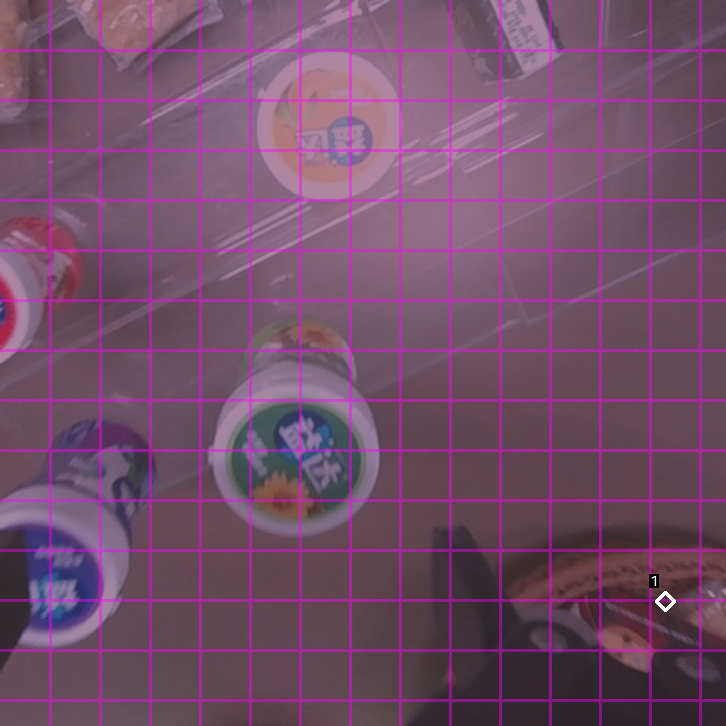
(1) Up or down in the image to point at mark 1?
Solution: down
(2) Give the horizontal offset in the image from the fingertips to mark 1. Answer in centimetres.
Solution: right by 26.5
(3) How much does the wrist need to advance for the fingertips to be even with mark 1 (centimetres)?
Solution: 27.8
